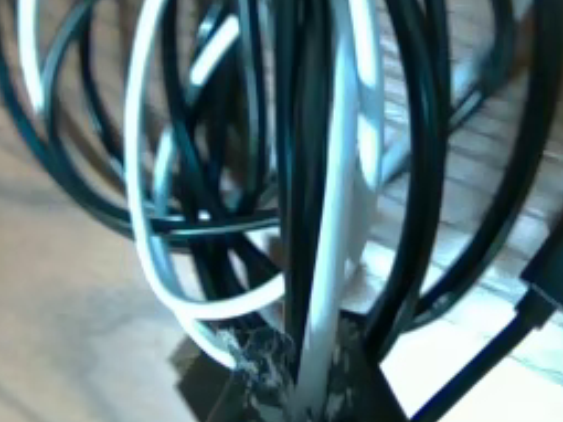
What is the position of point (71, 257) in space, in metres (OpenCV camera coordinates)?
(-0.053, 0.011, 0.185)

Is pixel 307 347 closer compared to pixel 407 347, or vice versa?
pixel 307 347

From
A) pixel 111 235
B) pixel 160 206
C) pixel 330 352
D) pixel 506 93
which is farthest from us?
pixel 111 235

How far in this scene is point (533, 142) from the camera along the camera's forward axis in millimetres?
119

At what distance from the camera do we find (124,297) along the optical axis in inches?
7.13

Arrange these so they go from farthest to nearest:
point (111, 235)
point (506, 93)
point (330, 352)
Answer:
point (111, 235) > point (506, 93) > point (330, 352)

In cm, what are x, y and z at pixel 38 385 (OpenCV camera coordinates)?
(-6.7, 4.8, 20.4)

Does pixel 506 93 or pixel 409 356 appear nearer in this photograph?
pixel 506 93

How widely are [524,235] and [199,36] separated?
2.90 inches

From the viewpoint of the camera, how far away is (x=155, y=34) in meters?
0.138

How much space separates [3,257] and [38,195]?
0.96 inches

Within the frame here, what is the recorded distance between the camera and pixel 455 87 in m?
0.130

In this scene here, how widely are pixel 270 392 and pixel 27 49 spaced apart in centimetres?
11.5

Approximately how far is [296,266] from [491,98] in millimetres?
58

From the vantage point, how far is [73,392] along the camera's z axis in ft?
0.651

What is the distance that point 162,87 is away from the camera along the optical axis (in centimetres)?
15.5

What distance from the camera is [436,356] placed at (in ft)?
0.487

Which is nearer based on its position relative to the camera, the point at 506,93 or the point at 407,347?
the point at 506,93

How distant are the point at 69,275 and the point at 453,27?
11.5 cm

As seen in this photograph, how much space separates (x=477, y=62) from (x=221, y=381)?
96 millimetres

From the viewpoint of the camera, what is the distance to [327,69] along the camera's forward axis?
92 mm

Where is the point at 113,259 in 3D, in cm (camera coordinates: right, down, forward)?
(-4.1, 1.2, 17.9)

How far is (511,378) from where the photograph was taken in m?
0.143
